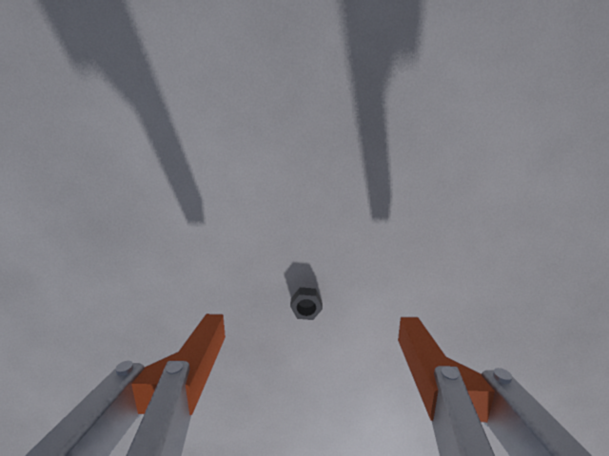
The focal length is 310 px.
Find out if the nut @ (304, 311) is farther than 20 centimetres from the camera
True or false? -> false
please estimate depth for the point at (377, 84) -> about 11 centimetres
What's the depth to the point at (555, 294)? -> about 14 centimetres
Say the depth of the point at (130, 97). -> about 12 centimetres
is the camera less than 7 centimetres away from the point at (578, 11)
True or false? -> false
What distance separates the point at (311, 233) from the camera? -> about 13 centimetres
